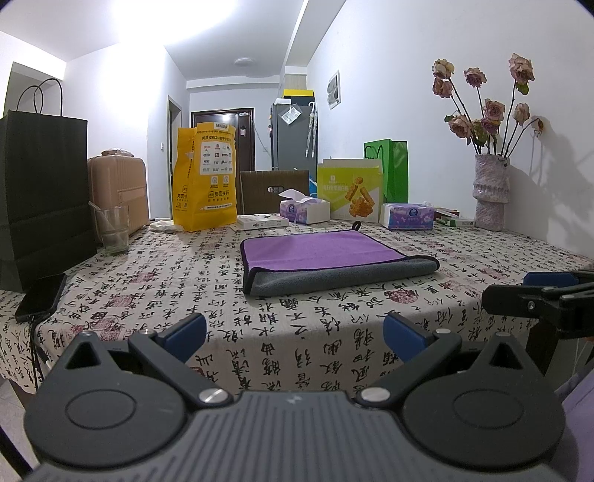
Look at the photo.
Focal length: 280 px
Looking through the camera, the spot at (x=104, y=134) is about 2428 millimetres away.
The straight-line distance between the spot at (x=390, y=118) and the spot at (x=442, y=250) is 1298 millimetres.
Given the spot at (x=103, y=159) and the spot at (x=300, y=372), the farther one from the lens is the spot at (x=103, y=159).
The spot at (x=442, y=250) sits 531 millimetres from the camera.
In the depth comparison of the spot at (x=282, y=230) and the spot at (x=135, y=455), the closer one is the spot at (x=135, y=455).
